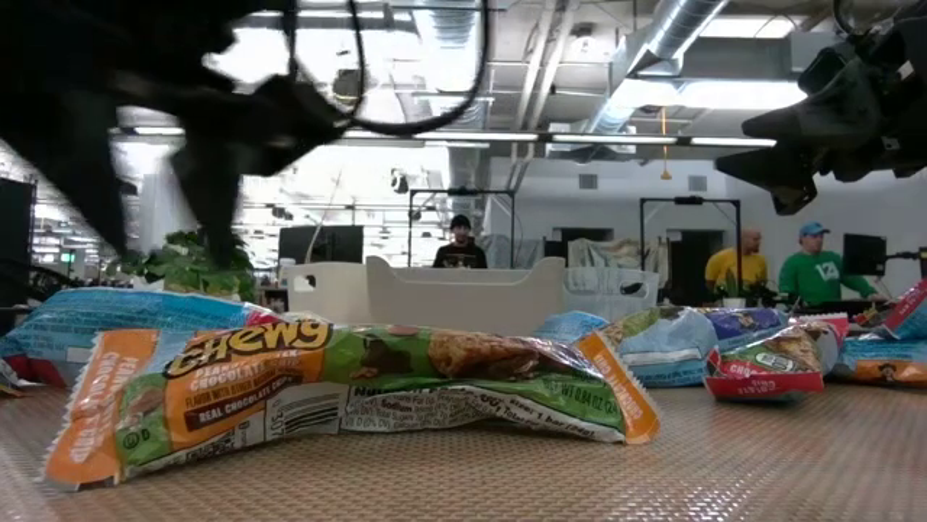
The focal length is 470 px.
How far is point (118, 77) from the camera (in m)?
0.18
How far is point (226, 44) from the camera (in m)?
0.21
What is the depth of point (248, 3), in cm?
19.2
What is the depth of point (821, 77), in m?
0.40
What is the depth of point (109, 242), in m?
0.15
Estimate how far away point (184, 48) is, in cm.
20.6
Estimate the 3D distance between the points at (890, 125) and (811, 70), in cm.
10.8
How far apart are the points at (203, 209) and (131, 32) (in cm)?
6.8
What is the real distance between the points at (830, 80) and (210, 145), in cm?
46.6
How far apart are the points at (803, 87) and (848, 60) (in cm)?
4.7
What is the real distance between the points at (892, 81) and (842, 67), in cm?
7.4
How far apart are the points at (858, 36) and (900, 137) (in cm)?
8.6
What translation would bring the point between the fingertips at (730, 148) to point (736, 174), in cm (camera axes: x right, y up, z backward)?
1.8, -1.7, -2.2
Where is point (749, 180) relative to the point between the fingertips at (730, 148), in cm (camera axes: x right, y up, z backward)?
2.9, -2.2, -2.3
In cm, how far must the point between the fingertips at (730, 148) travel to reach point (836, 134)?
6.9
